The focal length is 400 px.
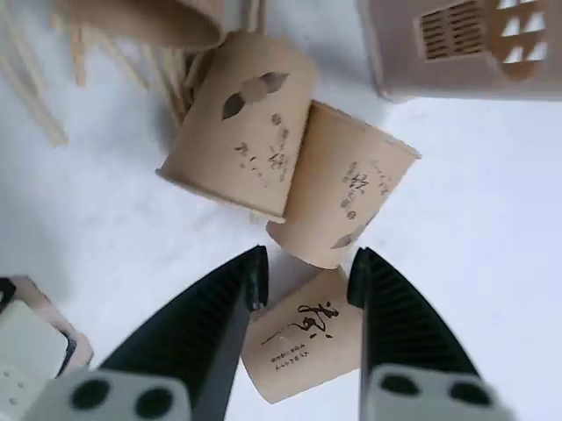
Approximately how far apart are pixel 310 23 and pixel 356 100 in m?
0.058

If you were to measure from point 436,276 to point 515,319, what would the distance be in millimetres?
114

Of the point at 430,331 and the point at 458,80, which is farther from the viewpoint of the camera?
the point at 458,80

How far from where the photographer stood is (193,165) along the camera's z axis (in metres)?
0.183

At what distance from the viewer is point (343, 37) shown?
25.6 cm

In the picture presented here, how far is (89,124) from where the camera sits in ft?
0.744

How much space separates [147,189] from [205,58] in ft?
0.280

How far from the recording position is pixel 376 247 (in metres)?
0.309

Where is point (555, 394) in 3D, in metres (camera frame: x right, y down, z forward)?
(0.308, 0.209, 0.436)

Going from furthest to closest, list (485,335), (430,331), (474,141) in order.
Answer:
(485,335) > (474,141) > (430,331)

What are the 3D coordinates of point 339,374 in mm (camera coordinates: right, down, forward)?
(38, 103, 242)

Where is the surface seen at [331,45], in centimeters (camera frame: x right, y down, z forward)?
(3.5, -10.2, 25.5)

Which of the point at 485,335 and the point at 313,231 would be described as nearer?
the point at 313,231

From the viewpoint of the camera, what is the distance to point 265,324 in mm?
248

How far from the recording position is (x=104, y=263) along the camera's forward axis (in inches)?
9.88

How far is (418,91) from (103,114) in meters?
0.189

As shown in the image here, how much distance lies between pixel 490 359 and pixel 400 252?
0.552ft

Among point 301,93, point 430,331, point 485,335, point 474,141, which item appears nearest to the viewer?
point 430,331

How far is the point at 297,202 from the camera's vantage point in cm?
21.8

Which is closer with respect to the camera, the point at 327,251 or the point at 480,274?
the point at 327,251

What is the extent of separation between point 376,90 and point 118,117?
16.6cm

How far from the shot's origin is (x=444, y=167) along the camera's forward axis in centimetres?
30.6

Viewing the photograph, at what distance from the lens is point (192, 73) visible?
0.231 metres
